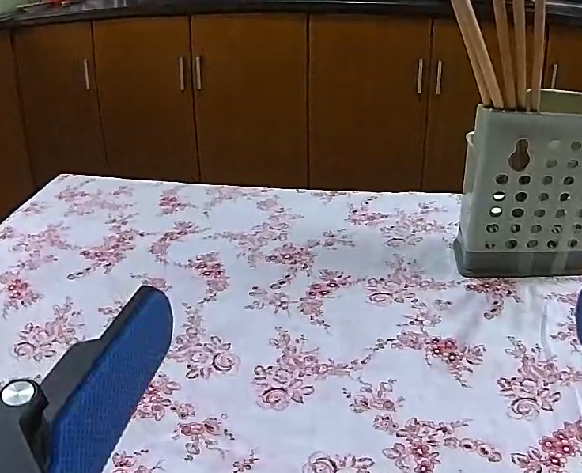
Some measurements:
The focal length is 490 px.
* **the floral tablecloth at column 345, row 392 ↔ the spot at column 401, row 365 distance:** 4.1 centimeters
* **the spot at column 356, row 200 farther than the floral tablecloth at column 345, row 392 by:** 20.1 centimeters
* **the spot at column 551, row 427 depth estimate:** 23.6 centimeters
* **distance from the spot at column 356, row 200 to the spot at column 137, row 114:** 128.9 centimeters
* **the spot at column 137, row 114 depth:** 156.8 centimeters
